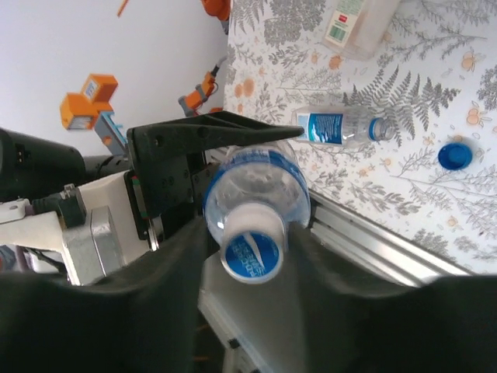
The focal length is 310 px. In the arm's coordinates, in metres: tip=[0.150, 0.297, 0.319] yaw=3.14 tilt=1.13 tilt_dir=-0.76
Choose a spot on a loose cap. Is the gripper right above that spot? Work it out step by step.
Loose cap: at (454, 155)
Spot straight below the gripper: right of the picture
Offset right in the picture ~ -0.041 m
Offset up in the picture ~ 0.014 m
Picture right, in the arm's axes = (cos(yaw), sin(yaw)) = (cos(3.14), sin(3.14)) = (-1.000, 0.002)
Picture up, in the arm's axes = (-sin(yaw), cos(yaw)) = (-0.002, -1.000)
Move = offset right * picture right + offset up * picture up = -0.041 * (-1.000, 0.002) + 0.014 * (-0.002, -1.000) = (0.041, -0.014) m
Target = tip + move = (0.150, 0.297) + (0.041, -0.014) = (0.191, 0.283) m
Distance to move = sqrt(0.041**2 + (-0.014)**2) = 0.043 m
Lined up (within 0.02 m)? 0.043 >= 0.02, so no
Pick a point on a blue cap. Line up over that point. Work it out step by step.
Blue cap: at (252, 255)
Spot straight below the gripper: right of the picture
Offset right in the picture ~ 0.016 m (as if seen from straight overhead; perspective puts the point's pixel left of the landing spot)
Offset up in the picture ~ -0.008 m
Picture right, in the arm's axes = (cos(yaw), sin(yaw)) = (cos(3.14), sin(3.14)) = (-1.000, 0.002)
Picture up, in the arm's axes = (-sin(yaw), cos(yaw)) = (-0.002, -1.000)
Move = offset right * picture right + offset up * picture up = 0.016 * (-1.000, 0.002) + (-0.008) * (-0.002, -1.000) = (-0.016, 0.008) m
Target = tip + move = (0.150, 0.297) + (-0.016, 0.008) = (0.134, 0.305) m
Distance to move = sqrt((-0.016)**2 + 0.008**2) = 0.018 m
Lined up before moving (within 0.02 m)? 0.018 < 0.02, so yes
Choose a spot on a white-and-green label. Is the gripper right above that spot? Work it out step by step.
White-and-green label: at (341, 21)
Spot straight below the gripper: right of the picture
Offset right in the picture ~ -0.160 m
Offset up in the picture ~ 0.173 m
Picture right, in the arm's axes = (cos(yaw), sin(yaw)) = (cos(3.14), sin(3.14)) = (-1.000, 0.002)
Picture up, in the arm's axes = (-sin(yaw), cos(yaw)) = (-0.002, -1.000)
Move = offset right * picture right + offset up * picture up = -0.160 * (-1.000, 0.002) + 0.173 * (-0.002, -1.000) = (0.160, -0.173) m
Target = tip + move = (0.150, 0.297) + (0.160, -0.173) = (0.310, 0.124) m
Distance to move = sqrt(0.160**2 + (-0.173)**2) = 0.236 m
Lined up (within 0.02 m)? 0.236 >= 0.02, so no
